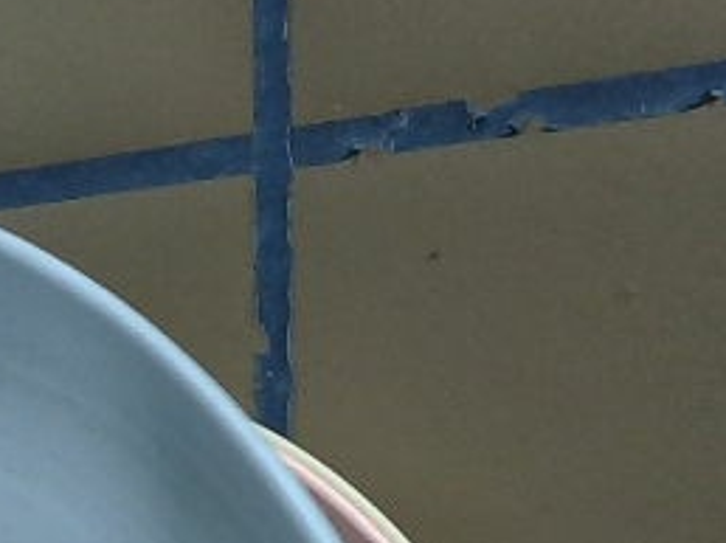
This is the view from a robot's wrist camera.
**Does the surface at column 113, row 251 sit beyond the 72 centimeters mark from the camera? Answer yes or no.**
no

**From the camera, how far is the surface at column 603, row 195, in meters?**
About 0.275 meters from the camera.

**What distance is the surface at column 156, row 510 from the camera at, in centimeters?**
It's about 17.9 centimeters away.

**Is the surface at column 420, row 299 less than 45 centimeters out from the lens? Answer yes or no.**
yes

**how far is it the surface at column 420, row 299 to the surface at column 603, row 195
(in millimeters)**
approx 45 millimeters

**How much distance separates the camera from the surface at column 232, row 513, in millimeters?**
Depth: 174 millimeters.

